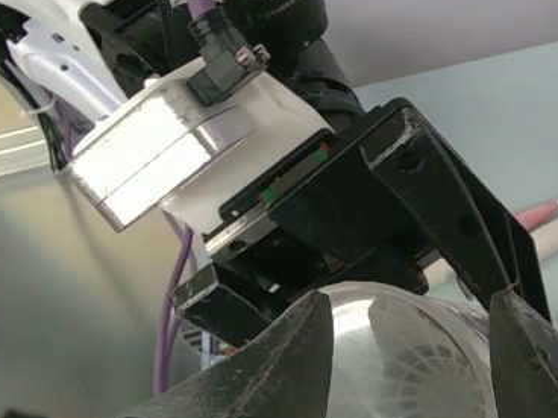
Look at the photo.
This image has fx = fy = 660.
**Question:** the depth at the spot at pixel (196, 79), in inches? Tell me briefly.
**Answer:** The distance from the camera to the spot at pixel (196, 79) is 7.1 inches.

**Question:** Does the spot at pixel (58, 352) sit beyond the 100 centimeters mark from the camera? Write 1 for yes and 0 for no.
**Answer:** 0

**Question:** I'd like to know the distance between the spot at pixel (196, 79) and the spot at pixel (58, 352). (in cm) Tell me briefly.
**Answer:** The spot at pixel (196, 79) and the spot at pixel (58, 352) are 53.2 centimeters apart.

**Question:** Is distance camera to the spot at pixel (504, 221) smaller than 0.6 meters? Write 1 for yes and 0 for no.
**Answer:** 1

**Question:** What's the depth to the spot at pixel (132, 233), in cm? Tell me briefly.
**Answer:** The camera sees the spot at pixel (132, 233) at a depth of 72.4 centimeters.

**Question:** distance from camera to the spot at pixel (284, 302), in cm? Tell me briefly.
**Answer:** In camera coordinates, the spot at pixel (284, 302) has a depth of 24.8 centimeters.

